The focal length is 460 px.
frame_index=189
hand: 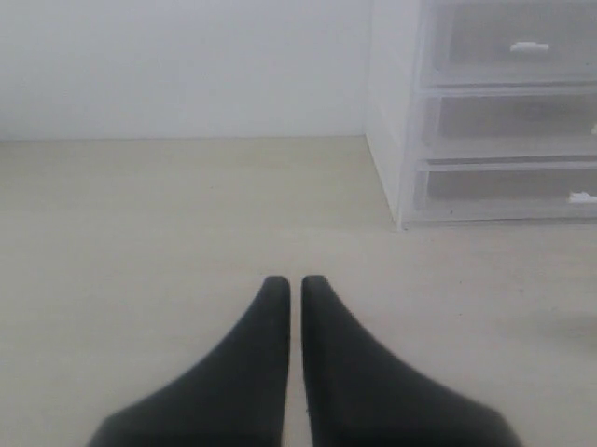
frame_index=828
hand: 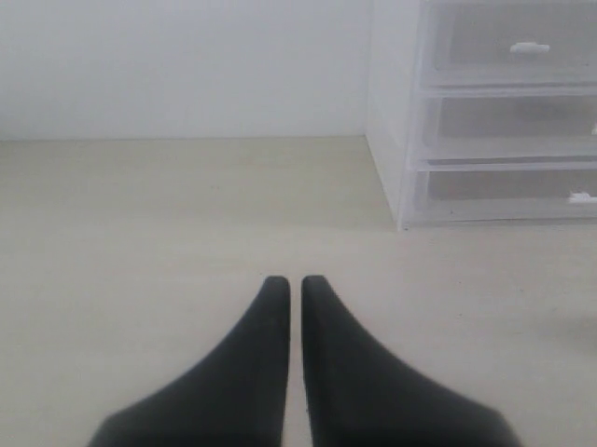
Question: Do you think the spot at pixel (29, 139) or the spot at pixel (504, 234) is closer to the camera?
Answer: the spot at pixel (504, 234)

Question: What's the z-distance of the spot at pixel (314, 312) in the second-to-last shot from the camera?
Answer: approx. 93 millimetres

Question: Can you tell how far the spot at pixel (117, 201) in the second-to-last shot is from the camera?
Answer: approx. 538 millimetres

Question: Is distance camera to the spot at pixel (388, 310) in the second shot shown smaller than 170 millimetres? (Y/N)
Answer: N

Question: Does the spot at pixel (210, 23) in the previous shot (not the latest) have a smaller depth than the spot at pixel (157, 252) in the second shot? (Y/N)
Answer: N

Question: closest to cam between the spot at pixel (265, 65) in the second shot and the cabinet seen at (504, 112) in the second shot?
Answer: the cabinet seen at (504, 112) in the second shot

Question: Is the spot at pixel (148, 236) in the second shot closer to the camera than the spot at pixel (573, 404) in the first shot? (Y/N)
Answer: N

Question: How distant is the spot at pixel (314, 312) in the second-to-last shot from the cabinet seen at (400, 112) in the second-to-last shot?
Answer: approx. 391 millimetres

